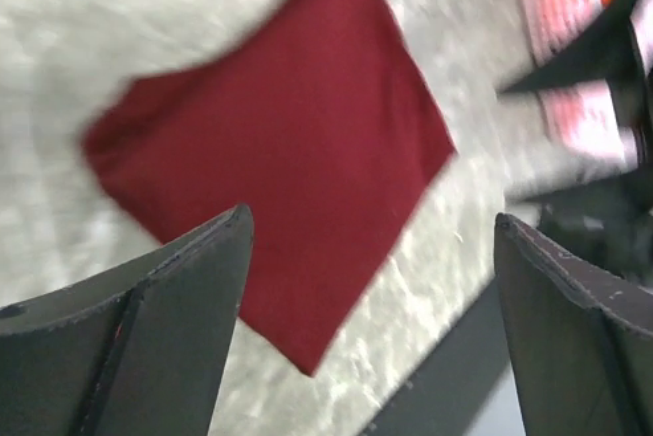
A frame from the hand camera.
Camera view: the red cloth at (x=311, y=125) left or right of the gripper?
left
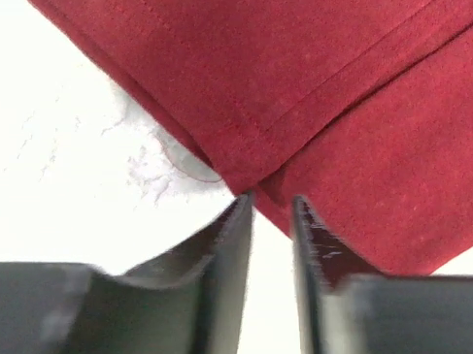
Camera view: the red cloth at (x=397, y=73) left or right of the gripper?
right
